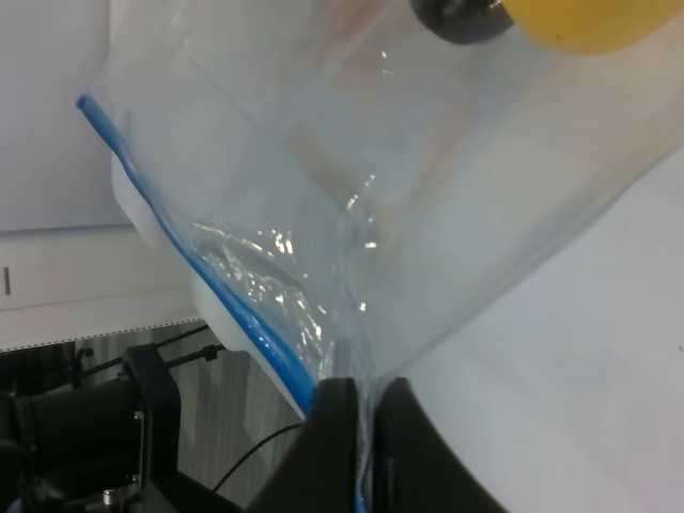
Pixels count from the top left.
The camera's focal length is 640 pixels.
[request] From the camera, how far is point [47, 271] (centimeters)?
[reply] 138.6 cm
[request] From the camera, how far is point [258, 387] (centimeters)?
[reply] 228.1 cm
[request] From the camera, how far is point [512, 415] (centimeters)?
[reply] 28.1 cm
